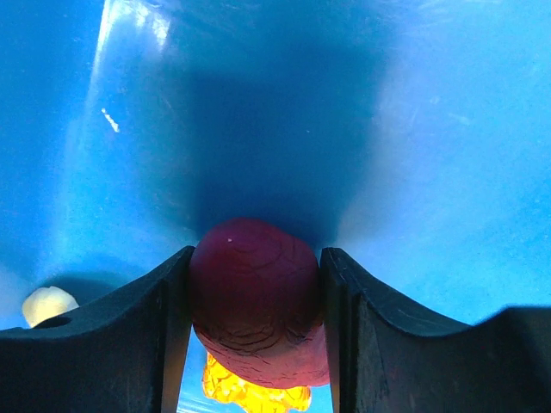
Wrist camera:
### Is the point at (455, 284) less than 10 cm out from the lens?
no

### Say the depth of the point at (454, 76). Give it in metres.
0.111 m

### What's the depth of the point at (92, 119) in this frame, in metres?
0.128 m

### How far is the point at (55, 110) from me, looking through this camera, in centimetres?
12.6 cm

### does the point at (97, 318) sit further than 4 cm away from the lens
yes

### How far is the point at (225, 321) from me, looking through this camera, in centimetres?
12.3 cm

